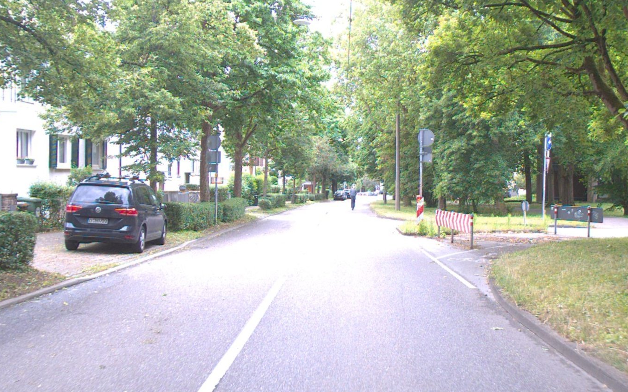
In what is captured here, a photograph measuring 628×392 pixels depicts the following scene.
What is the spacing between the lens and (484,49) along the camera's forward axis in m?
21.5

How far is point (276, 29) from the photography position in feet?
89.9

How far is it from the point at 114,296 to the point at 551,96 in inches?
688

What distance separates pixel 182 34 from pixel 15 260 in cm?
1048

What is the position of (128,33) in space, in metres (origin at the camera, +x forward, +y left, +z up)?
(22.34, 5.43, 4.55)

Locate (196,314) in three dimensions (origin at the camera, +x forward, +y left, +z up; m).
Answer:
(9.36, 1.44, -1.39)

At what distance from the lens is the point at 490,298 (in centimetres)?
1095

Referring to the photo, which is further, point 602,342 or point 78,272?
point 78,272

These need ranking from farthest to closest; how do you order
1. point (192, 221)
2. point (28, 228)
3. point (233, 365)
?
point (192, 221), point (28, 228), point (233, 365)

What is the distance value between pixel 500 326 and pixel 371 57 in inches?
1660

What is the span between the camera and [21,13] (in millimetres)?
12941

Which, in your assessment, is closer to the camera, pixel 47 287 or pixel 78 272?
pixel 47 287

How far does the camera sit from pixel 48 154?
30.8m

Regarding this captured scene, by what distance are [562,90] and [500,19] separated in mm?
2537

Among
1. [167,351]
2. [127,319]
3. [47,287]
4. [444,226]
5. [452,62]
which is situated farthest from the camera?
[444,226]

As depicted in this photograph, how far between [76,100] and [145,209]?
5082 millimetres

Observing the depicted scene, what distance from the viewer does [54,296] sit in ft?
36.4

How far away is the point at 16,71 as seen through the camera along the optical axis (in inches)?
500

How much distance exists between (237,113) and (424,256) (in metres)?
16.4

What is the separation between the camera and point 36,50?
13.7 m

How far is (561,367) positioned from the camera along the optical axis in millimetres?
6644

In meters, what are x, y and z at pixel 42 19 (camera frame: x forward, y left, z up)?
(13.59, 4.80, 2.98)

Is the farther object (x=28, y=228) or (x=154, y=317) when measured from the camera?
(x=28, y=228)
